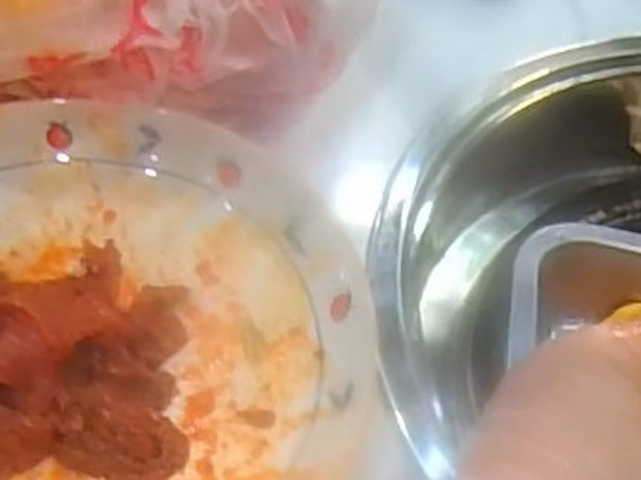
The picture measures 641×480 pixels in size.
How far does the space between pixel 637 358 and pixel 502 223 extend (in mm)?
239

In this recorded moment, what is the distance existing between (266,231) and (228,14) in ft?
0.298

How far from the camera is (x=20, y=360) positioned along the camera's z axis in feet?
1.086

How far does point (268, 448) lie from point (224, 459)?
17mm

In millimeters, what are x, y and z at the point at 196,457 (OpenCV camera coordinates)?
(-46, 79, 345)

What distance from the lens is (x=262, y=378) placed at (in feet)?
1.207

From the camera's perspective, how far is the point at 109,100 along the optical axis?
406 mm

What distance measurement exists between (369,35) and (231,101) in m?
0.122

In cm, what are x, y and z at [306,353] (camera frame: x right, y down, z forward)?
(-0.6, 4.4, 37.0)

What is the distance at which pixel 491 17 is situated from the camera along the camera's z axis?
1.809ft

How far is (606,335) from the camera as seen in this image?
0.319 meters

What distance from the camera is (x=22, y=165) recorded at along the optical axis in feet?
1.342

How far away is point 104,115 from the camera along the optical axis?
16.16 inches

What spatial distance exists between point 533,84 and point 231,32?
0.594 feet

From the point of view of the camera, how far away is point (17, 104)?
403 millimetres

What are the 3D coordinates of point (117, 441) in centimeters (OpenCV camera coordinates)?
(-7.3, 7.1, 33.1)

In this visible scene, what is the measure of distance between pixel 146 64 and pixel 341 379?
152mm

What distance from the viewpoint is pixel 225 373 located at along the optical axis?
371mm
